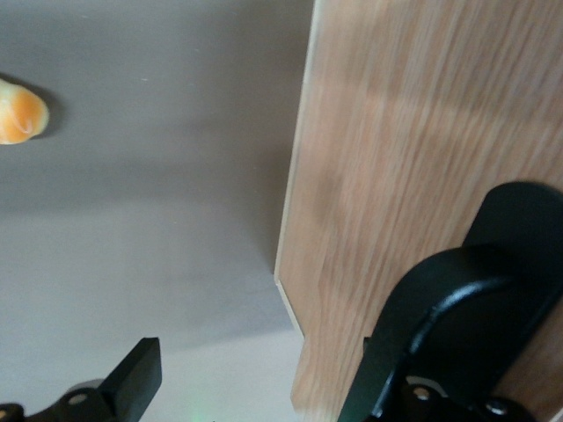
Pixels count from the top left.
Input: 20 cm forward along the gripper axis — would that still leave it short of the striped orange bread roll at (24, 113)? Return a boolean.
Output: False
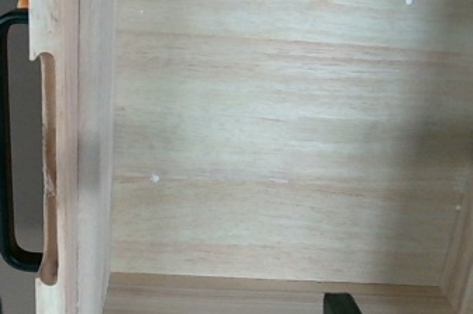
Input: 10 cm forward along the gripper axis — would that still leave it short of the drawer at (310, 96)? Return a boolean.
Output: True
